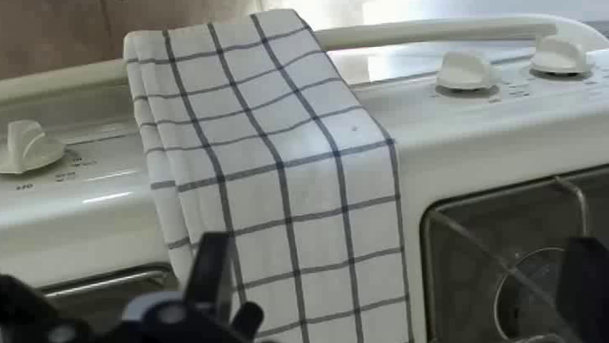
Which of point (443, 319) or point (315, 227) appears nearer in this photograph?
point (315, 227)

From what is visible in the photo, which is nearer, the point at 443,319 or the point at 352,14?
the point at 443,319

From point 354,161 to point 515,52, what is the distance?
0.873ft

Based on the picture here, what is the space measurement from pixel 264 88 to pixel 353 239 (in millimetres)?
132

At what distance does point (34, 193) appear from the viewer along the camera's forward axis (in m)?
0.37

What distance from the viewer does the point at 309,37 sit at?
19.63 inches

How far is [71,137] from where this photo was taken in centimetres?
45.2

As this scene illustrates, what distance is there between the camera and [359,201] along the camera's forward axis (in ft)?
1.34

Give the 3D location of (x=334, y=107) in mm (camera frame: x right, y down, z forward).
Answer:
(20, -45, 434)

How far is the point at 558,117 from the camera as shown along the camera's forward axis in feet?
1.49

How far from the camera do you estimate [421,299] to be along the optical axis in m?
0.45

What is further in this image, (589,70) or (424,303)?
(589,70)

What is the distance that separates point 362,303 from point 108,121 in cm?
24.6

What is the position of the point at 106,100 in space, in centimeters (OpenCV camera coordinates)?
(-16.1, -5.8, 49.4)

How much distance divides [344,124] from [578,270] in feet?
0.90

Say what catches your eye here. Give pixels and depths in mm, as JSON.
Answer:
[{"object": "towel", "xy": [272, 199], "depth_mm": 390}, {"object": "floor", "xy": [9, 16], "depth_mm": 1098}, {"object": "oven handle", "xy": [434, 32], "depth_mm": 566}]

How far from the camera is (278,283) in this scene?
0.41 metres

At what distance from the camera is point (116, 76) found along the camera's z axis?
47.0cm
